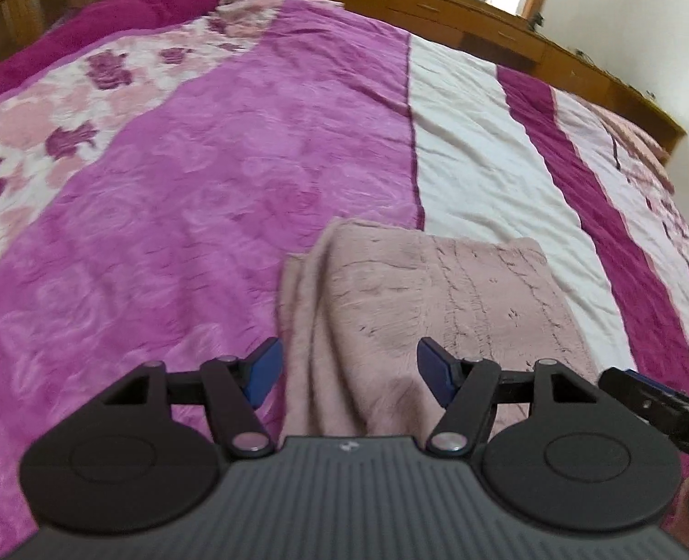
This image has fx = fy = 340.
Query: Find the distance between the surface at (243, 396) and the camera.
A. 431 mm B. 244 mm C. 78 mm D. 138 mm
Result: C. 78 mm
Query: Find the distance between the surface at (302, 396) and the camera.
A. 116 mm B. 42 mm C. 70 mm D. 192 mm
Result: D. 192 mm
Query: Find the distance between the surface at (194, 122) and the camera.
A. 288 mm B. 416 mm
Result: B. 416 mm
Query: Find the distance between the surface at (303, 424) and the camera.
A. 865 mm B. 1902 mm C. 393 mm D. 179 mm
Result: D. 179 mm
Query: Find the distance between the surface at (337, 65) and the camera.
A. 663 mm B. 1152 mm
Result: A. 663 mm
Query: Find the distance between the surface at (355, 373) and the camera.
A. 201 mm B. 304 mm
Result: A. 201 mm
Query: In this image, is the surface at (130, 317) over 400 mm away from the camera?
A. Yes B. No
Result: B. No
